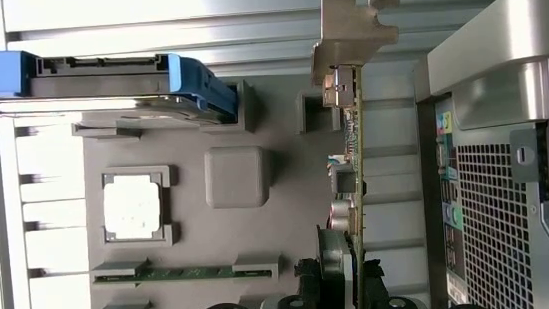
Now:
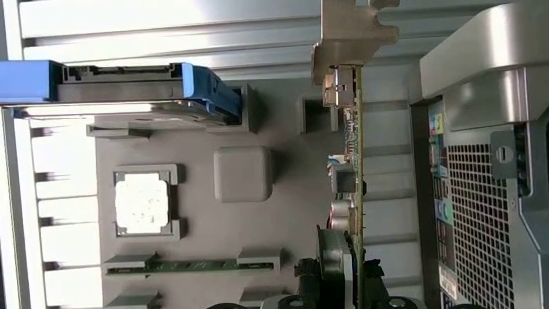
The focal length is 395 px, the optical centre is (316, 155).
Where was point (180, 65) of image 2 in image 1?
[166, 56]
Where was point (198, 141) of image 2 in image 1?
[192, 141]
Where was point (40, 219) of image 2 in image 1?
[25, 223]
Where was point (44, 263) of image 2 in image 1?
[29, 270]
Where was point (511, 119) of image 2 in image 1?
[533, 116]
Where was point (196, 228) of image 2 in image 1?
[190, 233]
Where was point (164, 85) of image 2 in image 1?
[149, 79]
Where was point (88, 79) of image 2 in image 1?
[65, 72]
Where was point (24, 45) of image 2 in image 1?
[8, 39]
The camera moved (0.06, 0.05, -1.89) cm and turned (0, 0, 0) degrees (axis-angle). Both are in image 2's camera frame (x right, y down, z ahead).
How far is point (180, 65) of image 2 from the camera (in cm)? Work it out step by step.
Match in image 1: (166, 56)
Lens distortion: small
With the camera's turn undone = (166, 56) rotated by (0, 0, 0) degrees = (166, 56)
Shift in x = 166 - 180 = -14 px
Pixels from centre = 166 - 316 = -150 px
Depth = (focal length * move right - pixels from centre * move ahead) / shift = (395 * 0.06 - (-150) * (-1.89)) / (-14) = (23.7 - 283.5) / (-14) = -259.8 / (-14) = 18.6 cm
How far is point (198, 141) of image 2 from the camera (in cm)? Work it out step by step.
Match in image 1: (192, 141)
Lens distortion: small
With the camera's turn undone = (192, 141) rotated by (0, 0, 0) degrees = (192, 141)
Shift in x = 192 - 198 = -6 px, too small to triangulate
Depth by eye ~ 34.5 cm
